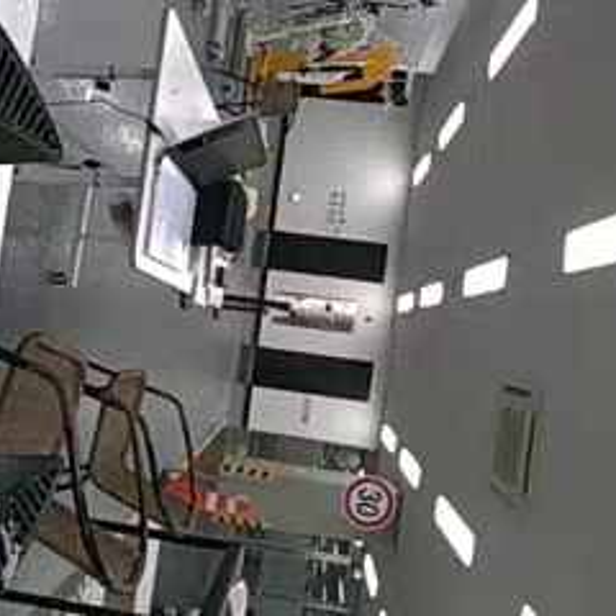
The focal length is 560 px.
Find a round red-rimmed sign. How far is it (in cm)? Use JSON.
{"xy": [368, 501], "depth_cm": 479.4}
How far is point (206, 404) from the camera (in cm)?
666.5
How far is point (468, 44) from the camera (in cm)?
707.6
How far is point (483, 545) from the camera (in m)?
4.51
